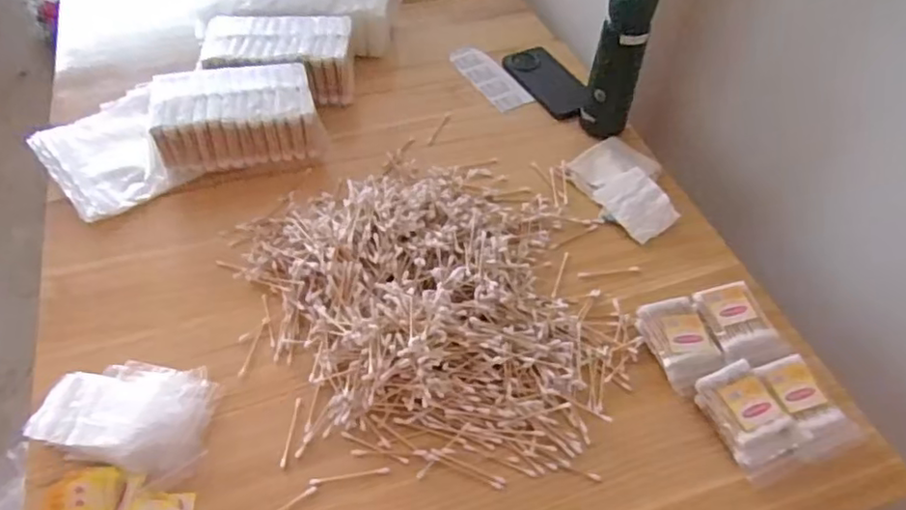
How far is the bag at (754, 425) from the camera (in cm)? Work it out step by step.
Edge pixels: (716, 371), (778, 462)
Physical span across the line of sight ≈ 9.8 cm
Apparent span = √((778 - 716)² + (462 - 371)²) = 110 px
Focal length ≈ 610 px
Distance from the camera = focal length × physical span / apparent span = 610 × 9.8 / 110 = 54.3 cm
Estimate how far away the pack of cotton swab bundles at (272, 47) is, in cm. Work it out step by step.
Edge pixels: (197, 63), (353, 63)
Physical span across the line of sight ≈ 21.6 cm
Apparent span = 353 - 197 = 156 px
Distance from the camera = focal length × physical span / apparent span = 610 × 21.6 / 156 = 84.5 cm
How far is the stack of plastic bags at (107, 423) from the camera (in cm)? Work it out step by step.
Edge pixels: (26, 423), (210, 422)
Physical span across the line of sight ≈ 16.8 cm
Apparent span = √((210 - 26)² + (423 - 422)²) = 184 px
Distance from the camera = focal length × physical span / apparent span = 610 × 16.8 / 184 = 55.7 cm
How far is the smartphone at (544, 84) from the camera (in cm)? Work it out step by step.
Edge pixels: (514, 52), (579, 117)
Physical span across the line of sight ≈ 12.8 cm
Apparent span = √((579 - 514)² + (117 - 52)²) = 92 px
Distance from the camera = focal length × physical span / apparent span = 610 × 12.8 / 92 = 84.9 cm
